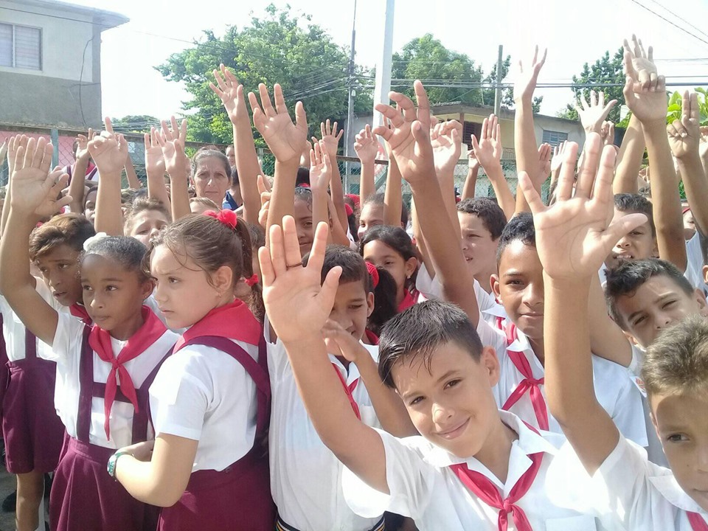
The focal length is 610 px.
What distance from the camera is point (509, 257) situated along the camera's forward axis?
2.06 m

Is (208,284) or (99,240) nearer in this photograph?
(208,284)

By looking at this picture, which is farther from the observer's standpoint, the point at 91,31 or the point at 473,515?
the point at 91,31

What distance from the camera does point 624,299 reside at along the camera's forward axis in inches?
82.1

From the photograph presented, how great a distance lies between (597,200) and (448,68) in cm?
3929

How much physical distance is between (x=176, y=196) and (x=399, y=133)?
129cm

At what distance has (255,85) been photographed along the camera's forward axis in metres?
30.6

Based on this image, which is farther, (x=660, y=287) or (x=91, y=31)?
(x=91, y=31)

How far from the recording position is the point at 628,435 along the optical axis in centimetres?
178

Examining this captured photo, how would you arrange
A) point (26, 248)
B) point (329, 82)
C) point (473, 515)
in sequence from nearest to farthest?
point (473, 515) → point (26, 248) → point (329, 82)

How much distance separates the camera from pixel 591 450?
1.33 m

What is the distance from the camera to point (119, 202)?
2973 mm

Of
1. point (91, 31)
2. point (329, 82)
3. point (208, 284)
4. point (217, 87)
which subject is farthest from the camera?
point (329, 82)

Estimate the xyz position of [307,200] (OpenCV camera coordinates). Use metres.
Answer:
(-0.26, -0.35, 3.36)

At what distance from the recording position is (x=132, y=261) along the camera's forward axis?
224cm

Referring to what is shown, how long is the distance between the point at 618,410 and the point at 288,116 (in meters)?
1.59

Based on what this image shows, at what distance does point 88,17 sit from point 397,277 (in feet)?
55.2

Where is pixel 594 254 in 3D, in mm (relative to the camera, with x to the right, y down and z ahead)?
(484, -23, 1233)

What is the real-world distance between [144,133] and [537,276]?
8.54 feet

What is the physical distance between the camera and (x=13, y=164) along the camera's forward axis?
7.97ft

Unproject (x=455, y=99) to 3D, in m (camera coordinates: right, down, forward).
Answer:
(6.21, -10.18, 37.47)

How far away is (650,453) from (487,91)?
1519 inches

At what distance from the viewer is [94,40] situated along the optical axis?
16.7 metres
